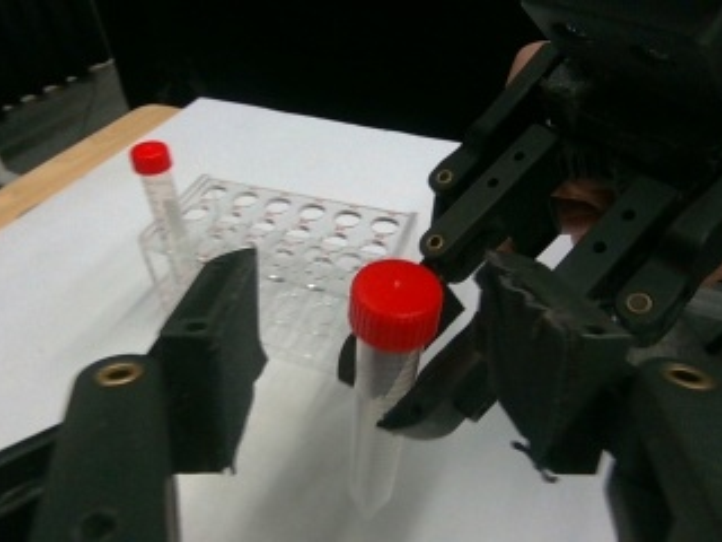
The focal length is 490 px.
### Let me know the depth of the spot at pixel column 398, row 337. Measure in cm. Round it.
It's 11 centimeters away.

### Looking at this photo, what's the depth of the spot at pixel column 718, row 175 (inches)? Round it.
Around 5 inches.

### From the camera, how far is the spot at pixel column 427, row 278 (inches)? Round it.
The spot at pixel column 427, row 278 sits about 5 inches away.

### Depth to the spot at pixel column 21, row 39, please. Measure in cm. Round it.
The depth is 193 centimeters.

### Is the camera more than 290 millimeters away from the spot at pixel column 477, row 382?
No.

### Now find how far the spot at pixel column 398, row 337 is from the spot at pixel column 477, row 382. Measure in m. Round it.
I get 0.03 meters.

